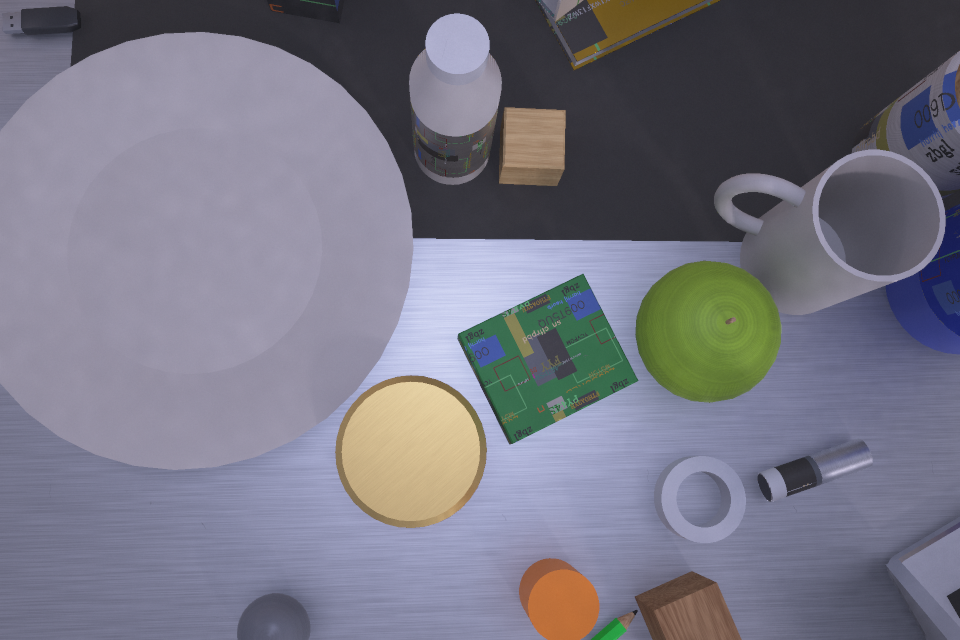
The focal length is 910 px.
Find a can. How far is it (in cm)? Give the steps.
Position in the image: (411, 451)
Edge pixels: (357, 505), (464, 397)
Size in the image = √((464 - 357)² + (505 - 397)²) = 152 px
Actual size ≈ 8.4 cm
Distance = focal length × actual size / size in the image = 910 × 8.4 / 152 = 50.3 cm
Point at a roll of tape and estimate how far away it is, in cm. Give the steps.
Position in the image: (727, 507)
Edge pixels: (654, 499), (745, 499)
Size in the image = 745 - 654 = 91 px
Actual size ≈ 5.3 cm
Distance = focal length × actual size / size in the image = 910 × 5.3 / 91 = 53.0 cm
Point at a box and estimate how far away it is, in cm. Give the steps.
Position in the image: (546, 359)
Edge pixels: (483, 390), (610, 326)
Size in the image = √((610 - 483)² + (390 - 326)²) = 142 px
Actual size ≈ 8.3 cm
Distance = focal length × actual size / size in the image = 910 × 8.3 / 142 = 53.2 cm
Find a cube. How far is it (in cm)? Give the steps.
Position in the image: (532, 146)
Edge pixels: (531, 184), (533, 109)
Size in the image = √((533 - 531)² + (184 - 109)²) = 75 px
Actual size ≈ 4.5 cm
Distance = focal length × actual size / size in the image = 910 × 4.5 / 75 = 54.6 cm
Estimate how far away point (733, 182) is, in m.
0.49
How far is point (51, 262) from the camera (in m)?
0.54
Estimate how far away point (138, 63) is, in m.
0.55
